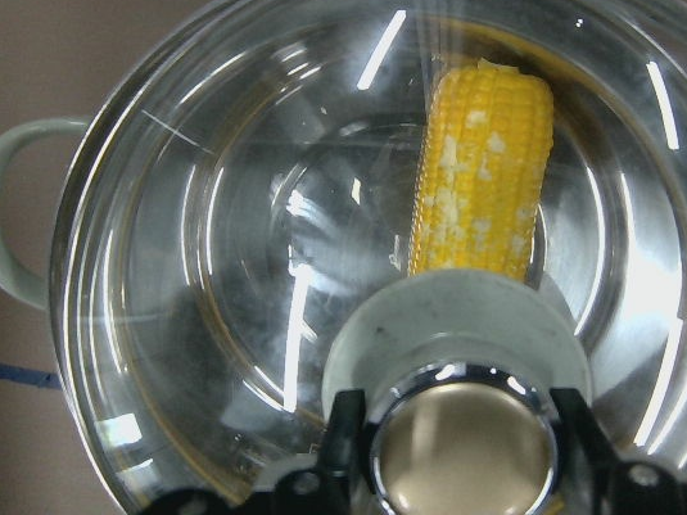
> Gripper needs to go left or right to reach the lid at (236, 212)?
Left, no doubt.
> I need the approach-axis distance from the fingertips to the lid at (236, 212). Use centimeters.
Close to 12.0 cm.
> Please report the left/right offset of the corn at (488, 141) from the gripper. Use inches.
Looks like 0.6 in right.
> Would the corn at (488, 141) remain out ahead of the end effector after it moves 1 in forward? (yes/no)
yes
